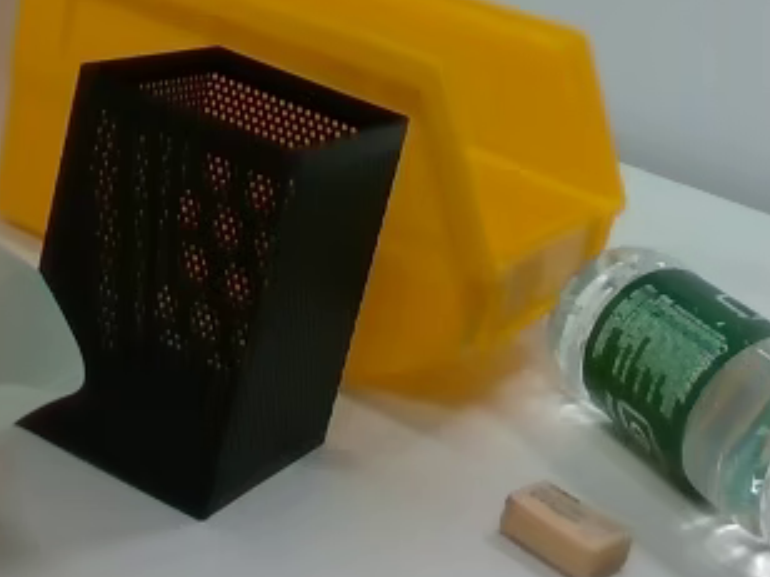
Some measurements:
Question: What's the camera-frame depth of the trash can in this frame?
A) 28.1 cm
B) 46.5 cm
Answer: B)

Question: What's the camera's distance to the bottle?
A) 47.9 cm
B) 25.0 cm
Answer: A)

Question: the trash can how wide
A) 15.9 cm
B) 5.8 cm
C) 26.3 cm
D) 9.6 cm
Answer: D)

